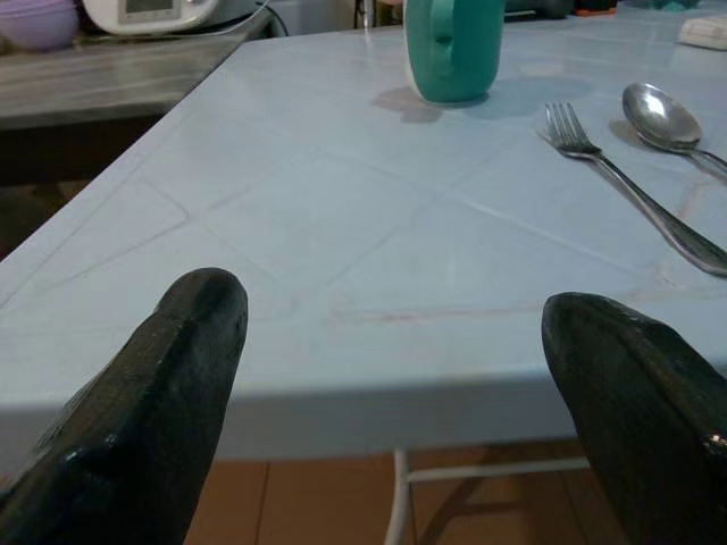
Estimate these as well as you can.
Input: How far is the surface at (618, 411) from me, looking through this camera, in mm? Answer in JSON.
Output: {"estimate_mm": 75}
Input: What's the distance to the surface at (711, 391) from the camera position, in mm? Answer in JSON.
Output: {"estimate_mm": 64}
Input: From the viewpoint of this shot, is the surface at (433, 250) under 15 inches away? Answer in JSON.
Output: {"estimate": true}
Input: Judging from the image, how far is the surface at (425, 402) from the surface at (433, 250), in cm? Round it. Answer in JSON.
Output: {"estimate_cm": 8}
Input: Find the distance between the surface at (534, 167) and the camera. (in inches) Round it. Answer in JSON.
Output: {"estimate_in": 11}
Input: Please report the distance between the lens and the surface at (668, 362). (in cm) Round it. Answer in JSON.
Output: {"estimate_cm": 7}
